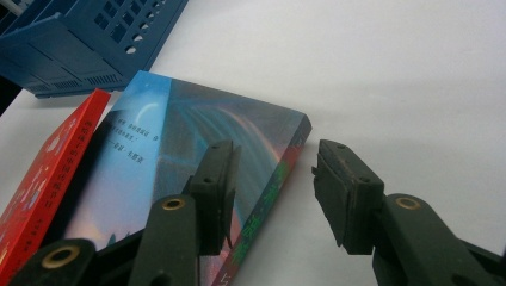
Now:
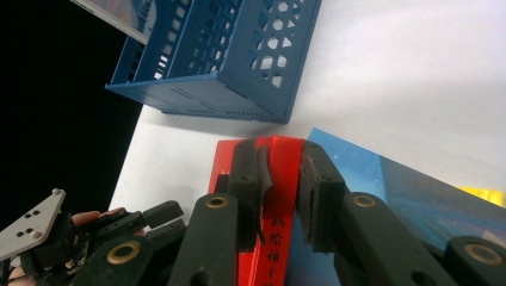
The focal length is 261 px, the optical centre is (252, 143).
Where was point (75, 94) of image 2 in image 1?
out of view
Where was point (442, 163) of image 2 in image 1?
hidden
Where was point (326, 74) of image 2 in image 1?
[173, 53]
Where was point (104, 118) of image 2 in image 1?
out of view
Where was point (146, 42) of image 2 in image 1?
[21, 14]
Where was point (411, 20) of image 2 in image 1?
[228, 18]
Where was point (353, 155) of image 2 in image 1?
[157, 81]
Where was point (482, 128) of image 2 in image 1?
[249, 72]
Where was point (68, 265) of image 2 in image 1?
out of view
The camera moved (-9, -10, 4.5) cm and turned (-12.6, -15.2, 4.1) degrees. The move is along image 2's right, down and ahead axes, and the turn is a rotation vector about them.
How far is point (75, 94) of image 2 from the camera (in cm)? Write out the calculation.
In image 1: out of view, so can't triangulate
Depth ≈ 87.9 cm
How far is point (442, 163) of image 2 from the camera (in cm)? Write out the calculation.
In image 1: hidden, so can't triangulate
Depth ≈ 16.2 cm
